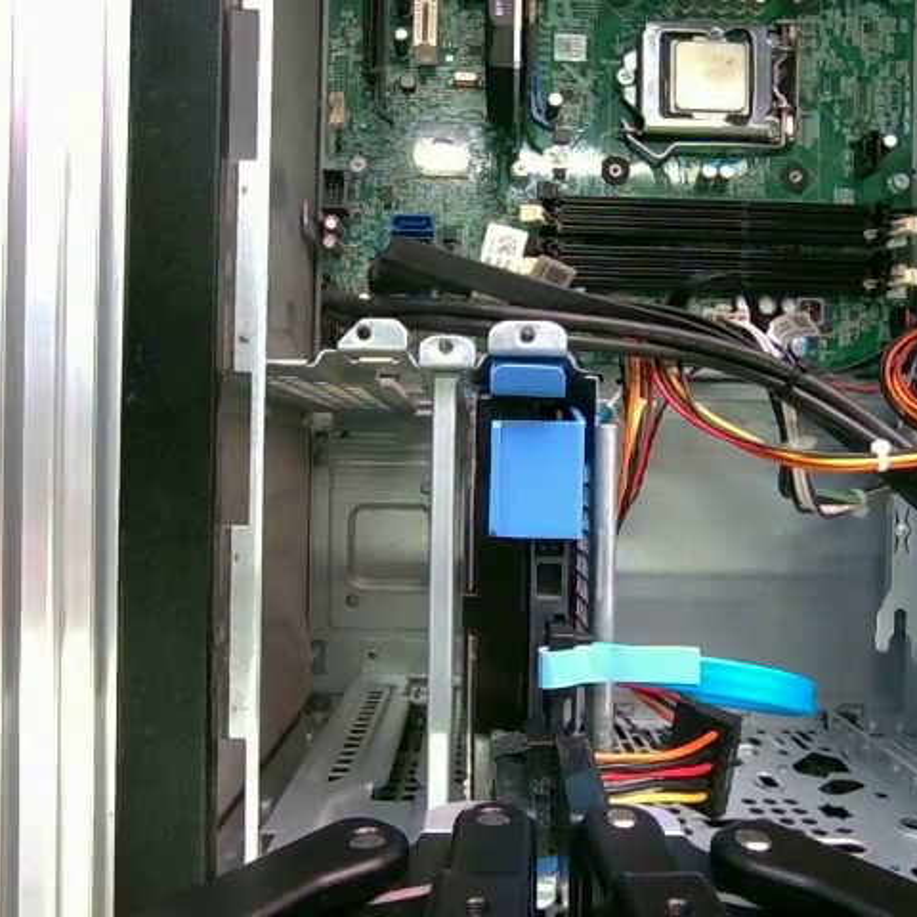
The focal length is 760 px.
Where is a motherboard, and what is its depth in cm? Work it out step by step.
Position in the image: (642, 144)
Edge pixels: (323, 175), (910, 183)
Span in the image = sqrt((910 - 323)^2 + (183 - 175)^2) = 587 px
Physical span ≈ 24.1 cm
Depth = focal length * physical span / span in the image = 760 * 24.1 / 587 = 31.2 cm
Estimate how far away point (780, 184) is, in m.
0.311
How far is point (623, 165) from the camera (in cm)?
30.8
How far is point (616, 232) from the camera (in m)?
0.301
